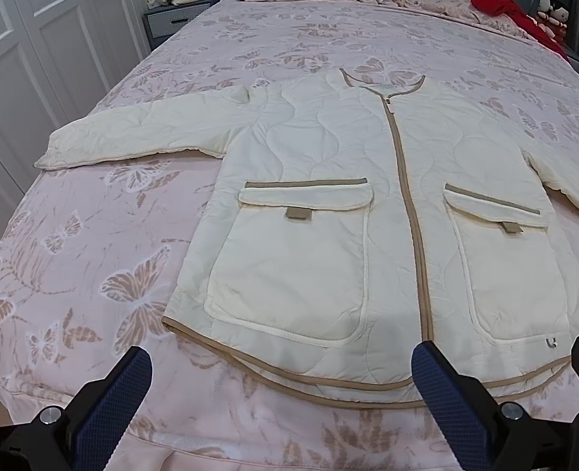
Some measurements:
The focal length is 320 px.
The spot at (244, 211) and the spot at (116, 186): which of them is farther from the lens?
The spot at (116, 186)
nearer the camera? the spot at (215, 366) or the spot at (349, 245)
The spot at (215, 366)
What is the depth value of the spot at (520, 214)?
35.4 cm
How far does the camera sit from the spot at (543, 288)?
28.7 cm
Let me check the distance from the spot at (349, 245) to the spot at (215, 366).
18.5 cm
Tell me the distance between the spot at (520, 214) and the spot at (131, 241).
52.1 cm
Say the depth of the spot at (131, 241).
38.1 cm
